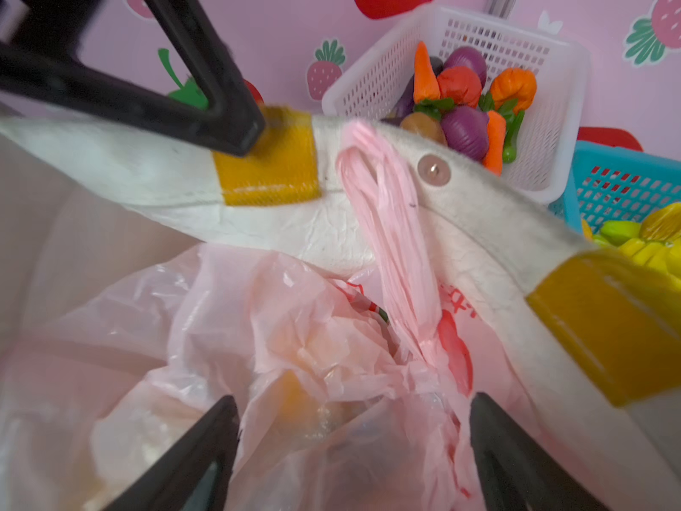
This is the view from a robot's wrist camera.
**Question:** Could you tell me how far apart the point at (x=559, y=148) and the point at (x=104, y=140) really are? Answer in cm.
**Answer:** The point at (x=559, y=148) and the point at (x=104, y=140) sit about 36.6 centimeters from each other.

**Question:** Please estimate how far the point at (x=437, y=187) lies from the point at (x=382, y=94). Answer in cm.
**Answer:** A string stretched from the point at (x=437, y=187) to the point at (x=382, y=94) would measure 36.5 centimeters.

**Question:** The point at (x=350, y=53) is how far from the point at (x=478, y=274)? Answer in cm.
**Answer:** The distance separating the point at (x=478, y=274) and the point at (x=350, y=53) is roughly 48.2 centimeters.

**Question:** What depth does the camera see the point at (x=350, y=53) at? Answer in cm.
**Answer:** The distance between the lens and the point at (x=350, y=53) is 47.1 centimeters.

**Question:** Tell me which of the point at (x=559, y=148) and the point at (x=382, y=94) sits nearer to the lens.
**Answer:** Of the two, the point at (x=559, y=148) and the point at (x=382, y=94), the one nearest the camera is the point at (x=559, y=148).

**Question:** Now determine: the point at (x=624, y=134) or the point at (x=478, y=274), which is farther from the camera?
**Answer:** Measured from the camera, the farther of the point at (x=624, y=134) and the point at (x=478, y=274) is the point at (x=624, y=134).

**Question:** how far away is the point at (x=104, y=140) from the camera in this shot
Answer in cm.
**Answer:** Relative to the camera, the point at (x=104, y=140) sits at a depth of 10.5 centimeters.

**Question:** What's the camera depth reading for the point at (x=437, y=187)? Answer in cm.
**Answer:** The distance between the camera and the point at (x=437, y=187) comes out to 11.0 centimeters.

